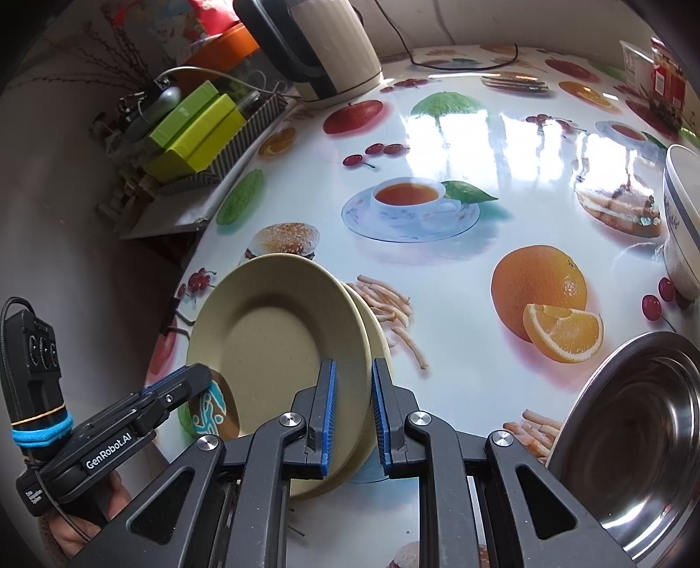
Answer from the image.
Figure out whether point (141,143) or point (376,524) is nearer the camera. Answer: point (376,524)
Which one is less deep in the scene, point (443,160) or point (125,209)? Answer: point (443,160)
Of point (410,91) and point (202,363), which sits deeper in the scene? Answer: point (410,91)
How far is point (268,365) from where the picture was taken, in centimeters? Answer: around 15.2 cm
